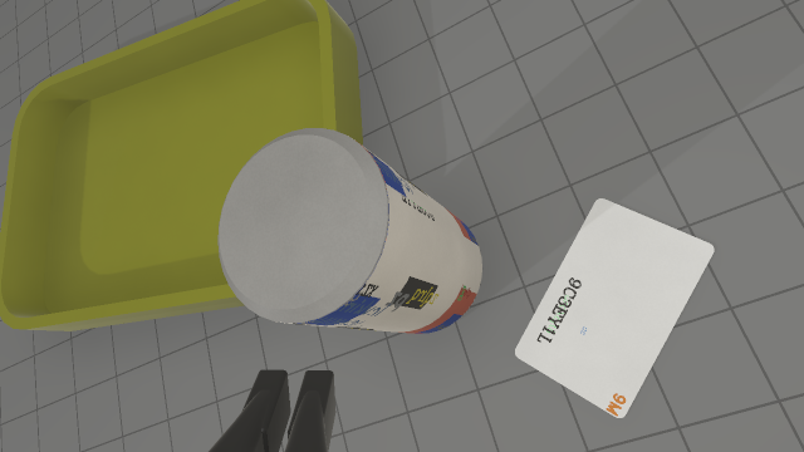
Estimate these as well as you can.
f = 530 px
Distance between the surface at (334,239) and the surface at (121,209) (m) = 0.280
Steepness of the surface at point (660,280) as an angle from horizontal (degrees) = 0
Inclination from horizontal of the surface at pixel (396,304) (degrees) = 90
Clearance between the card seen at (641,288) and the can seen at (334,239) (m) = 0.028
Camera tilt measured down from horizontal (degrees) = 64
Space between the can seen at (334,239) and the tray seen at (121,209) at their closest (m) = 0.005
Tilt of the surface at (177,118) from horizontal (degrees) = 0
